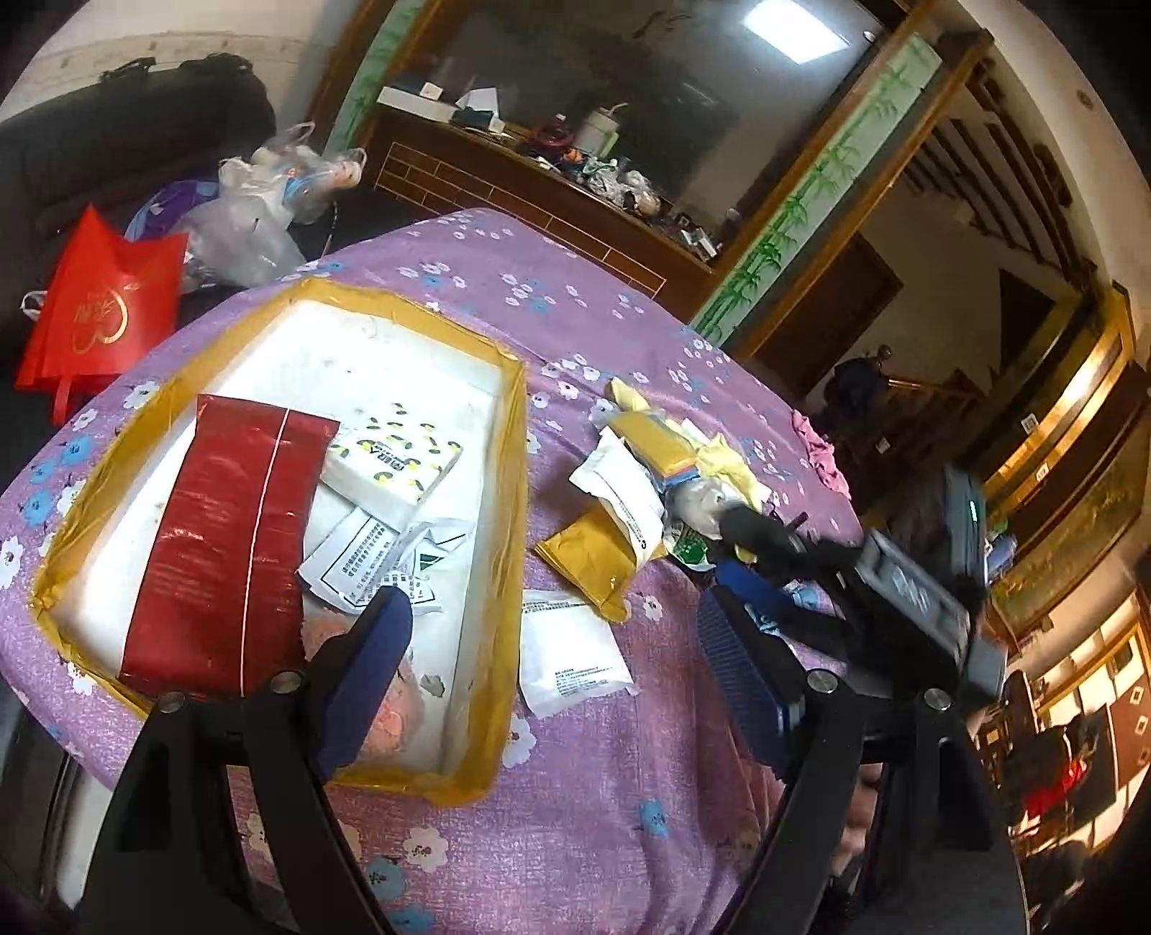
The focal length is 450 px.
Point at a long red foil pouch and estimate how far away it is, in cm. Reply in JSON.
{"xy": [224, 540], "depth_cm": 13.9}
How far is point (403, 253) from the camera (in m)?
0.412
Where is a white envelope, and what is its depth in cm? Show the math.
Pixel: (623, 490)
Opposite edges: (590, 452), (660, 542)
Apparent size = √((660 − 590)² + (542 − 452)²) = 114 px
Physical size ≈ 7.3 cm
Depth = focal length × physical size ÷ apparent size = 450 × 7.3 ÷ 114 = 28.8 cm
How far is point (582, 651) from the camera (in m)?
0.230
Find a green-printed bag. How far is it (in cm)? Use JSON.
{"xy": [691, 547], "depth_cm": 31.5}
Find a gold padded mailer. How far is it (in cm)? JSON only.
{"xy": [590, 569], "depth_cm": 25.0}
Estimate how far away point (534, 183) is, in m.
1.033
